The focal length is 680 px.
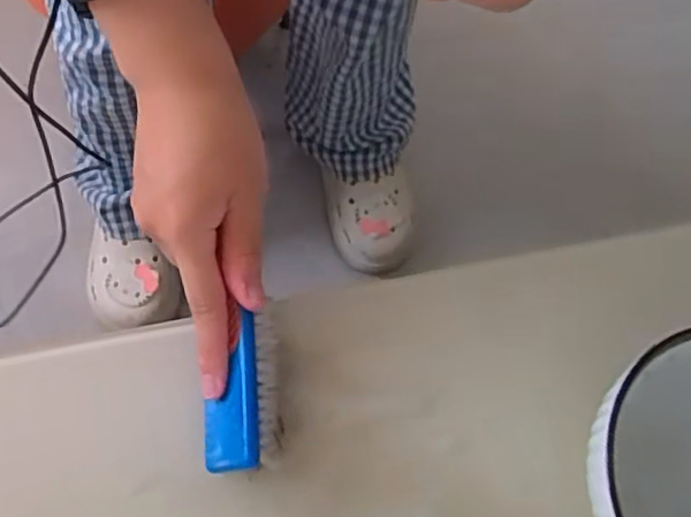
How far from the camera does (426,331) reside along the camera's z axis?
368 mm

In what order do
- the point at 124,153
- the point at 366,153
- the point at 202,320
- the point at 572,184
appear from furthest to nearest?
the point at 572,184, the point at 366,153, the point at 124,153, the point at 202,320

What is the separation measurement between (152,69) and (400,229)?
1.830ft

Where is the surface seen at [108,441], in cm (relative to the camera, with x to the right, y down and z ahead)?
(-11.3, 8.6, 32.0)

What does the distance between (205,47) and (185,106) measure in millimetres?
27

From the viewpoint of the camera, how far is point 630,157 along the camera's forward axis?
3.163 feet

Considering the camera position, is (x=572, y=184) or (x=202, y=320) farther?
(x=572, y=184)

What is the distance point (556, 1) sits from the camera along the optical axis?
1081 millimetres

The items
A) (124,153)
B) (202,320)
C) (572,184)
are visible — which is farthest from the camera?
(572,184)

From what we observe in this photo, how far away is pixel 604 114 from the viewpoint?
102.8 cm

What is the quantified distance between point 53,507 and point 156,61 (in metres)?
0.207

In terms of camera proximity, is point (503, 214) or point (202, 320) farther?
point (503, 214)

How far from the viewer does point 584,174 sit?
1052mm

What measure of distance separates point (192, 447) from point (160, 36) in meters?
0.190

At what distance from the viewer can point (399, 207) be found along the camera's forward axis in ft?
2.729

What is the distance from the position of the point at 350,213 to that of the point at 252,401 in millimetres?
525

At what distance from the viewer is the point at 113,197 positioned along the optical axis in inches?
28.51

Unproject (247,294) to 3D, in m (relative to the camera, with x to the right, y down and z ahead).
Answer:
(-0.046, 0.016, 0.312)

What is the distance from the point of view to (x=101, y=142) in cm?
65.9

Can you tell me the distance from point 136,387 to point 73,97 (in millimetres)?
375

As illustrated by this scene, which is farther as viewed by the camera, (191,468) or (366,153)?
(366,153)

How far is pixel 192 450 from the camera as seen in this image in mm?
323

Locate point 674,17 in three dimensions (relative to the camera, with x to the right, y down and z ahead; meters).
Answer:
(0.439, -0.328, 0.944)
